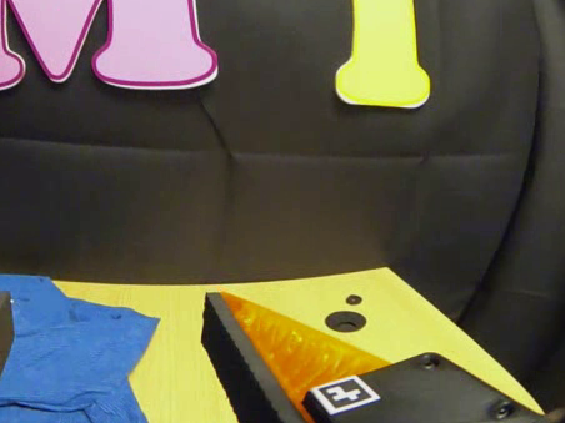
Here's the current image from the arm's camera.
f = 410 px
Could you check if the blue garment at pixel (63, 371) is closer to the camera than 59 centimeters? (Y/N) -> Y.
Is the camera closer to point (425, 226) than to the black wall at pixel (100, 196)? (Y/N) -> N.
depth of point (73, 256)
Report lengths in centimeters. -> 51.2 centimeters.
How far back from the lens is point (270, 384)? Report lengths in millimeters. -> 99 millimeters.
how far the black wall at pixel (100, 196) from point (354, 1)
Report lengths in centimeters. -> 45.0 centimeters.
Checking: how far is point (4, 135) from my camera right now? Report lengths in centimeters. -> 40.0 centimeters.
